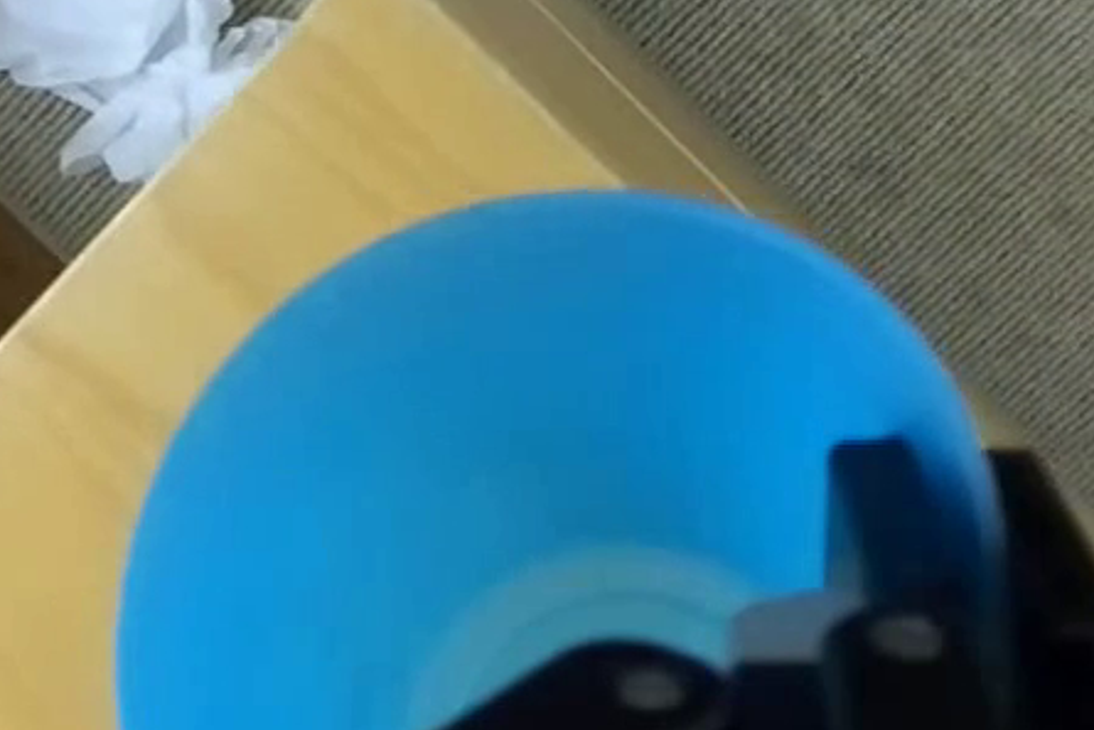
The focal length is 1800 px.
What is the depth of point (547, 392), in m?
0.184
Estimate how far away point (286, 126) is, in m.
0.306
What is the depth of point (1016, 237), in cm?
107.8
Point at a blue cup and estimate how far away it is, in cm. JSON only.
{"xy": [495, 465], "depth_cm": 18.5}
